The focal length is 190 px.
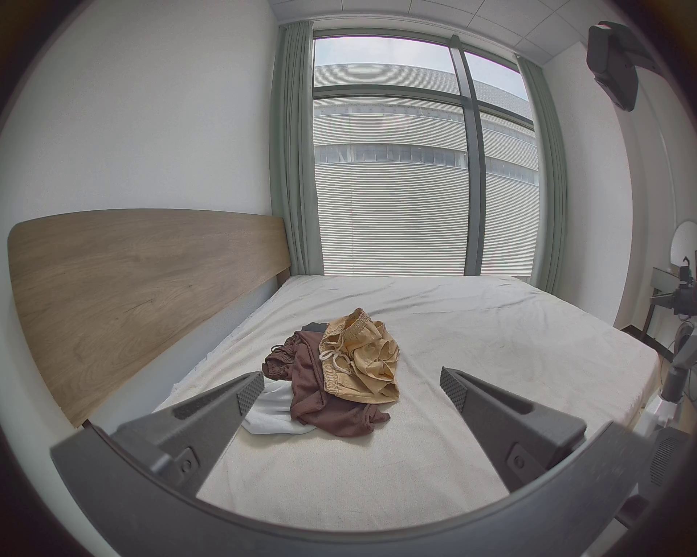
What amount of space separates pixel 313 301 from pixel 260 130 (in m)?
1.255

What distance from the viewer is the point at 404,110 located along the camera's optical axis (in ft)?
4.185

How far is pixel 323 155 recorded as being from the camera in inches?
55.43

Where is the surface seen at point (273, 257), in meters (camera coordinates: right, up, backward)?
(-0.495, 0.140, -1.189)

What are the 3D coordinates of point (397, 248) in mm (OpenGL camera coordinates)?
(425, 261, -1579)

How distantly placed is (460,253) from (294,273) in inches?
58.90

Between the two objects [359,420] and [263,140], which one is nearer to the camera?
[359,420]

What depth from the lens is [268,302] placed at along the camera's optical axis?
3.181 feet

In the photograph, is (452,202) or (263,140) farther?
(452,202)

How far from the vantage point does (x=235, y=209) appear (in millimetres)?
884

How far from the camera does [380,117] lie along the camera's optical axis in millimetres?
1306

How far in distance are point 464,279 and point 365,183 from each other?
1118 millimetres

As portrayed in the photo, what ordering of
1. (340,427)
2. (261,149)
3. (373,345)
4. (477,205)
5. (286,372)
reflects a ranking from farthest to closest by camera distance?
(477,205) → (261,149) → (373,345) → (286,372) → (340,427)

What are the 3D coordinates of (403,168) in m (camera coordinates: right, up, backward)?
(0.462, 0.930, -1.414)

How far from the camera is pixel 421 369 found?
492 mm

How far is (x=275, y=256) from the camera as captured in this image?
121.1cm

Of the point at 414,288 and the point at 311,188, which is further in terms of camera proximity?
the point at 311,188

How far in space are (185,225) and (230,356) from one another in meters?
0.457

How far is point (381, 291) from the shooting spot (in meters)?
1.142

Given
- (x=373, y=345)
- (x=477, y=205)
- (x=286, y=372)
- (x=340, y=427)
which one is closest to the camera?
(x=340, y=427)

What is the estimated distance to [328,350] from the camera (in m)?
0.457

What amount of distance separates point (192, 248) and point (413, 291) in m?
1.112

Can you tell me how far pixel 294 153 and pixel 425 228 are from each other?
122.5cm
